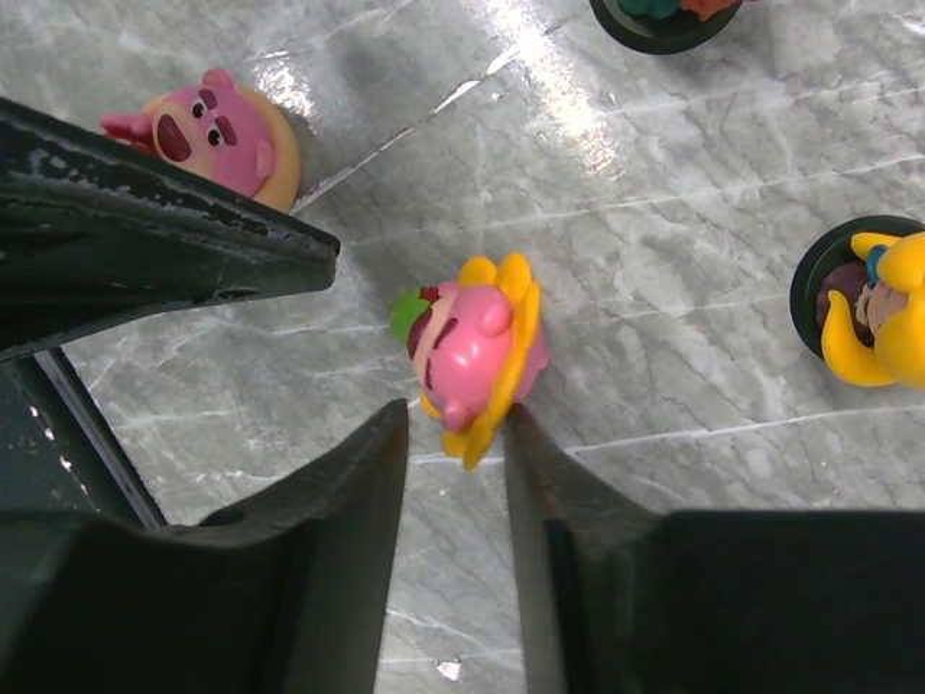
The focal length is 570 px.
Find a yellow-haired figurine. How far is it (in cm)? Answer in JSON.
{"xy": [872, 297], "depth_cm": 13.7}
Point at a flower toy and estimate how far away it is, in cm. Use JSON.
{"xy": [470, 331], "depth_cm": 13.6}
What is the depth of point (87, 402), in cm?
22.7
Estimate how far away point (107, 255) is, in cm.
7.2
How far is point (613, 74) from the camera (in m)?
0.175
